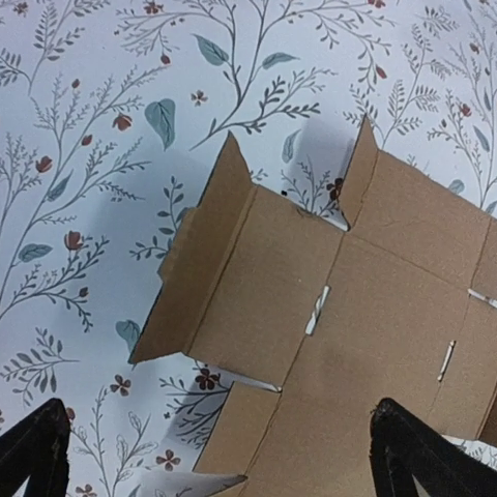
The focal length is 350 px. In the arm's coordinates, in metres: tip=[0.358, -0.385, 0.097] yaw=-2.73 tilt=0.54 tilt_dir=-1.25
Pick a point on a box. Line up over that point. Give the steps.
Box: pixel (378, 300)
Spot straight below the gripper: (210, 357)
Error right in the picture ≈ 0.101 m
Error up in the picture ≈ 0.030 m
Picture right, in the arm's axes = (cos(yaw), sin(yaw)) = (cos(-2.73), sin(-2.73)) = (-0.916, -0.400)
Picture up, in the arm's axes = (-sin(yaw), cos(yaw)) = (0.400, -0.916)
Move = error right · picture right + error up · picture up = 0.101 · (-0.916, -0.400) + 0.030 · (0.400, -0.916) = (-0.081, -0.068) m
Target = tip + move = (0.358, -0.385) + (-0.081, -0.068) = (0.277, -0.453) m
Distance to move = √((-0.081)² + (-0.068)²) = 0.106 m
Lined up already (within 0.02 m)? 0.106 ≥ 0.02, so no
